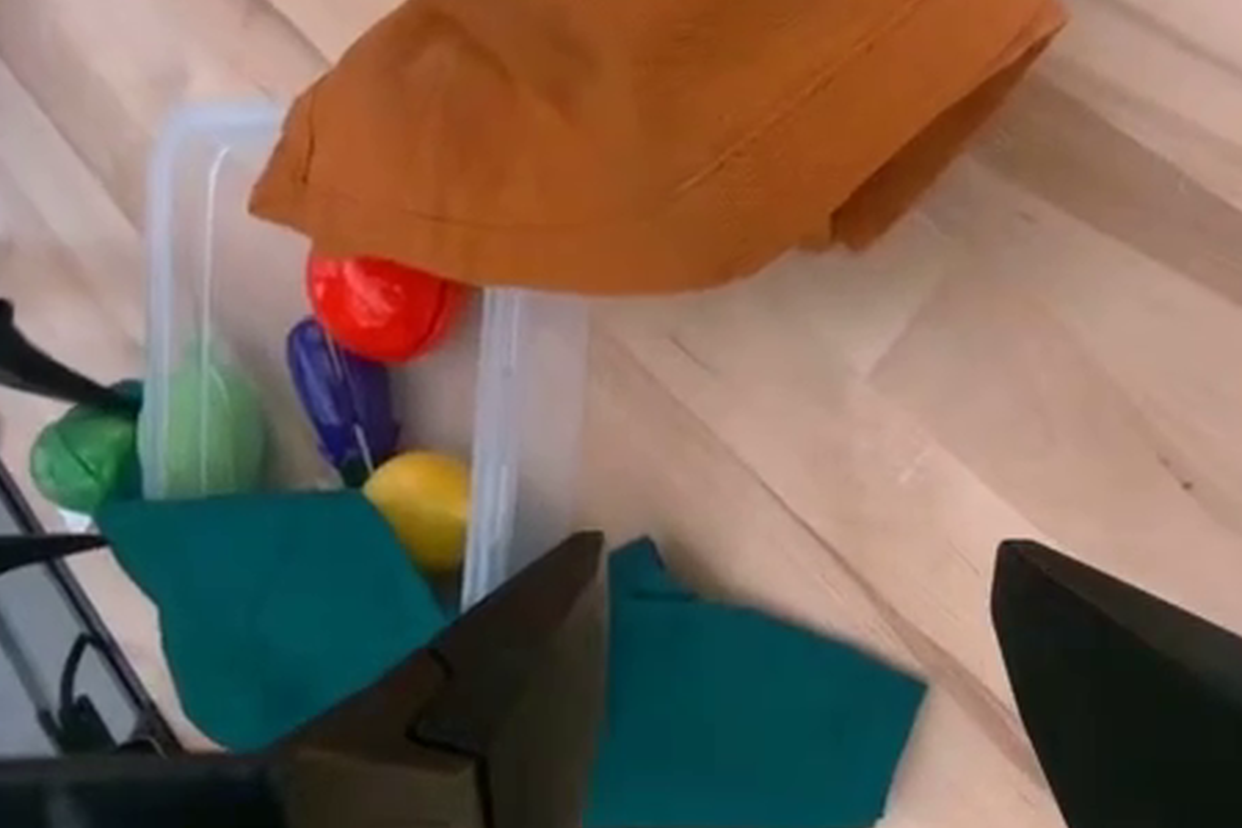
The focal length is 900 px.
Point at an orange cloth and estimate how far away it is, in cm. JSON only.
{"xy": [649, 100], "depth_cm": 10.4}
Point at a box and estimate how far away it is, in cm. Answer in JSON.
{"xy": [489, 393], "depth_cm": 25.2}
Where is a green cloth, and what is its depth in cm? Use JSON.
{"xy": [760, 718], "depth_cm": 28.5}
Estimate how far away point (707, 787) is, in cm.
29.6
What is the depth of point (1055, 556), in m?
0.10
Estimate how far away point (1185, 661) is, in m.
0.07
